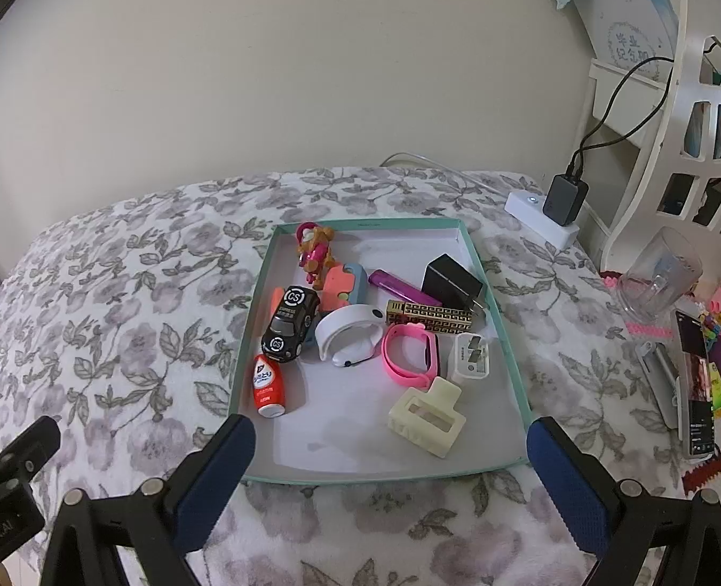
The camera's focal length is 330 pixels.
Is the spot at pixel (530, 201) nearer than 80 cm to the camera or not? yes
